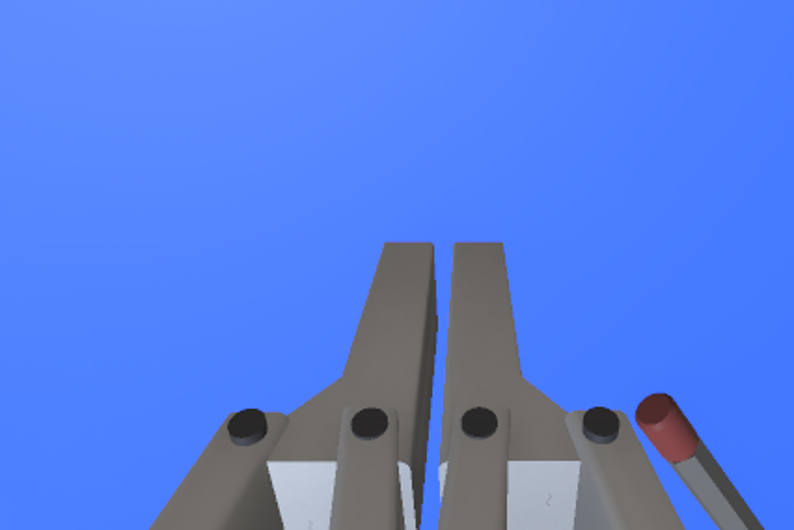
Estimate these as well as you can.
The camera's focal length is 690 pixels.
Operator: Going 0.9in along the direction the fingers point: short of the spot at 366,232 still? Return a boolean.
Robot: False
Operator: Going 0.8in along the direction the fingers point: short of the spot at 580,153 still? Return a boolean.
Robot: False
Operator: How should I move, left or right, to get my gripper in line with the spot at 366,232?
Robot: Left
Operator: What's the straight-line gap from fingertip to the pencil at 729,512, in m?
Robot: 0.096m
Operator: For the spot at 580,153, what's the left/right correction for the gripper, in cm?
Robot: 2.5cm right
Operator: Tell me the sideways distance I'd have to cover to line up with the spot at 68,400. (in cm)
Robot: 8.5cm left
